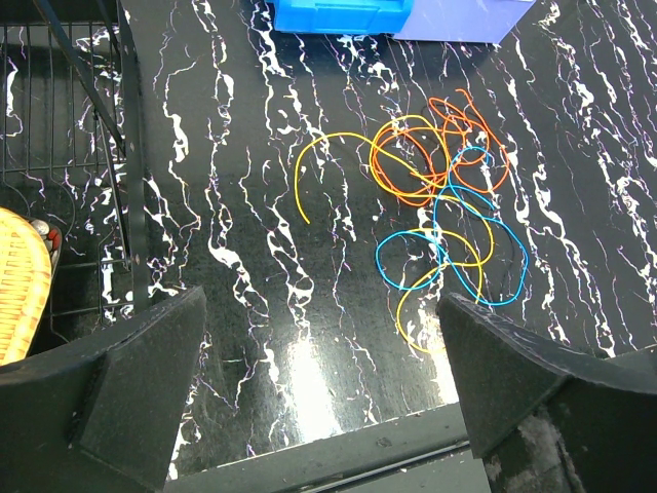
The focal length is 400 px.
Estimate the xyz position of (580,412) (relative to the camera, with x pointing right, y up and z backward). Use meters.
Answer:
(0.045, -0.029, -0.071)

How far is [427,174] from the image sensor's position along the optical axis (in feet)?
1.49

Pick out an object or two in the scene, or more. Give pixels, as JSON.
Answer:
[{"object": "cables", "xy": [441, 204]}]

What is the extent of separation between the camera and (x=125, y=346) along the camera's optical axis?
0.09 meters

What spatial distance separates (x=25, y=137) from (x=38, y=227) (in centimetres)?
12.1

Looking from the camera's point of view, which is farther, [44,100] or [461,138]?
[461,138]

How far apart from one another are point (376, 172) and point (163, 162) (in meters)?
0.22

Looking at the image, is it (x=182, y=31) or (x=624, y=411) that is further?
(x=182, y=31)

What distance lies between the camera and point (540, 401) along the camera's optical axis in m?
0.08

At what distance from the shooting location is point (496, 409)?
10.3cm

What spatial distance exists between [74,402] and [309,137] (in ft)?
1.28

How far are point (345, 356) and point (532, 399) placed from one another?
0.30 meters

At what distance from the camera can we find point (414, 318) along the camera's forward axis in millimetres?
402

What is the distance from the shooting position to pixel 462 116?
0.49m

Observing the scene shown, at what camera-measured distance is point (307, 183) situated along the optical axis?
0.41 meters

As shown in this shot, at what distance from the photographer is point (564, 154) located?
0.52m

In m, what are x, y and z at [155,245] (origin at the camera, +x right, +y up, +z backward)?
(-0.156, 0.004, -0.357)

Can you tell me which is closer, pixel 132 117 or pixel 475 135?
pixel 132 117
